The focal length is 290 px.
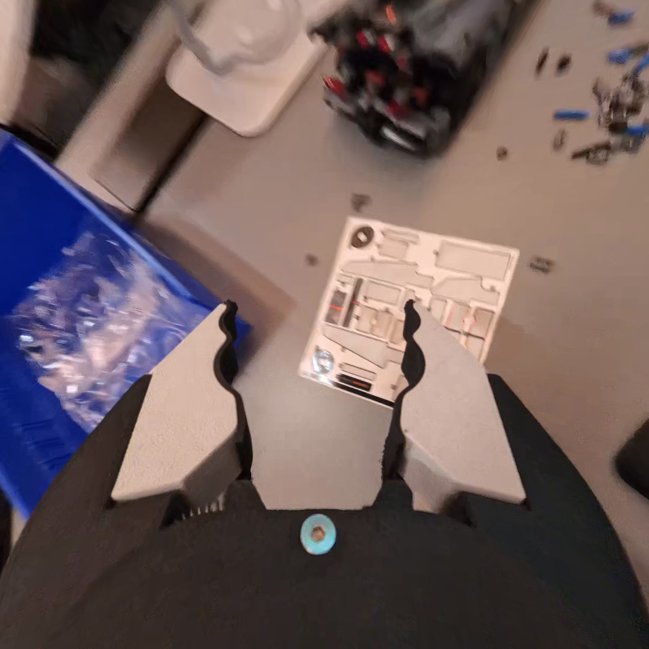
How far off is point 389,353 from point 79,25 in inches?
49.63

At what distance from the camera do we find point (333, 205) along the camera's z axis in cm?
29.3

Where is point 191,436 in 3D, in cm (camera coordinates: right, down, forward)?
(-3.2, 2.7, 6.9)

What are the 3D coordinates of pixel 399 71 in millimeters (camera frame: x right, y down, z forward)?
(60, -202, 240)

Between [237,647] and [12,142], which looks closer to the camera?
[237,647]

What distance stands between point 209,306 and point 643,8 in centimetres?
42.4

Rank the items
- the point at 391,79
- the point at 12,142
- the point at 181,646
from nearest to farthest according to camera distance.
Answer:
the point at 181,646 → the point at 391,79 → the point at 12,142

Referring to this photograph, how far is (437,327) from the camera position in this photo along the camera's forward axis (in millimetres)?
111

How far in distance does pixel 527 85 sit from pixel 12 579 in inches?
15.78

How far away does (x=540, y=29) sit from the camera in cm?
26.6

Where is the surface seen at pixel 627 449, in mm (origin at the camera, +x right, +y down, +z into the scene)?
(214, 89, 207)

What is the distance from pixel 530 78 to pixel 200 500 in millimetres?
383

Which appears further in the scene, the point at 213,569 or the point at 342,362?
the point at 342,362

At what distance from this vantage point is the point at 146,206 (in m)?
0.359

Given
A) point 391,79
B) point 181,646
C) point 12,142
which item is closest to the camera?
point 181,646

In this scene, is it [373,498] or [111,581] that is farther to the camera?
[373,498]

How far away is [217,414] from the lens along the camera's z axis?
74 mm

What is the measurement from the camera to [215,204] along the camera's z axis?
0.329 m

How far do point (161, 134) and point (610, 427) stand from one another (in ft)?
1.755

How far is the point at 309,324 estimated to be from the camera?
0.930 feet

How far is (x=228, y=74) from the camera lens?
1.124ft

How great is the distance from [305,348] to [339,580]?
0.240m

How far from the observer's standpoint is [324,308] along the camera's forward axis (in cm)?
28.2
